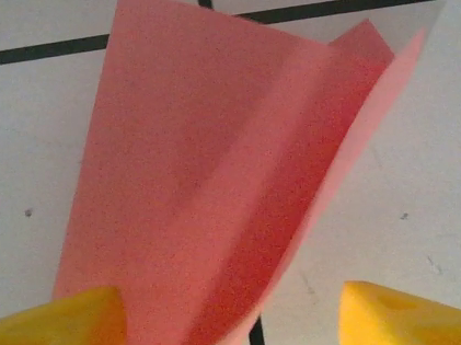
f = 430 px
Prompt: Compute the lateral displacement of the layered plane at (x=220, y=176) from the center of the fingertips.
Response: Estimate: 2 mm left.

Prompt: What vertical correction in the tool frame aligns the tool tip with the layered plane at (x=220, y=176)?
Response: 15 mm up relative to the gripper axis.

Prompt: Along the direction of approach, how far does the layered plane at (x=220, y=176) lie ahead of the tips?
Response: 31 mm forward.

